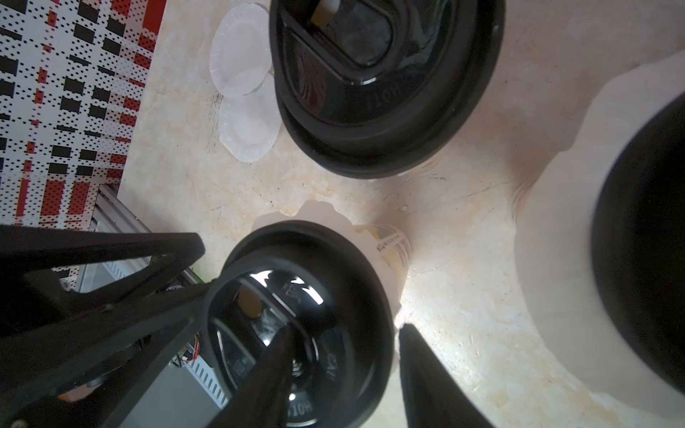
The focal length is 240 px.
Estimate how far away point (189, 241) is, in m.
0.131
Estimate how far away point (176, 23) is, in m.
0.388
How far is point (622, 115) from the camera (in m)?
0.071
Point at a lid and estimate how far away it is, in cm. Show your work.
Pixel: (381, 76)
Endpoints: (275, 88), (484, 88)
Size in pixels = 484 - 275 = 209 px
Actual size ≈ 7.6 cm
Distance = focal length · actual size / size in pixels = 240 · 7.6 / 209 = 8.7 cm
